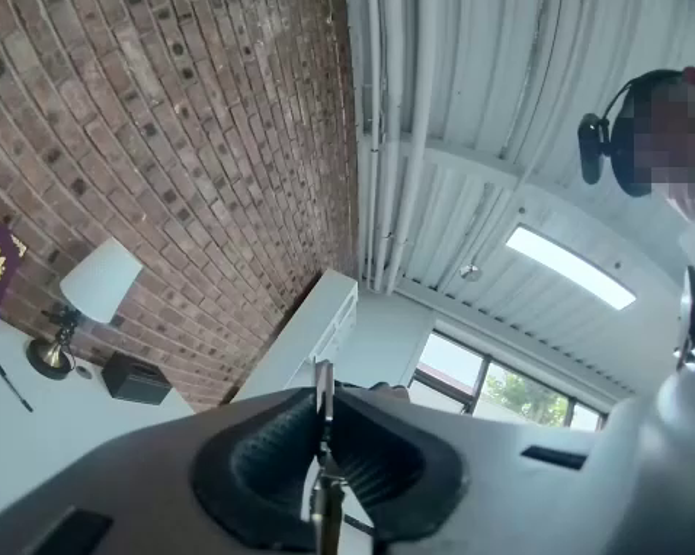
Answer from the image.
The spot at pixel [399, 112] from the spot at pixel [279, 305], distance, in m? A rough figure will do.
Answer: Roughly 1.41 metres in a straight line.
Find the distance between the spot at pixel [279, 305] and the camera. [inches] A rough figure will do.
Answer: It's about 55 inches away.
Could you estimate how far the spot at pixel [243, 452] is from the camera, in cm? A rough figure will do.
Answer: Close to 5 centimetres.
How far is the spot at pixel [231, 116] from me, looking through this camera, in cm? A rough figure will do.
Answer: That's 58 centimetres.
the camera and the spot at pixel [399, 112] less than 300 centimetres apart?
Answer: yes
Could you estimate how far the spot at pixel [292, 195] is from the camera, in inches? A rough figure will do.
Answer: Approximately 42 inches.
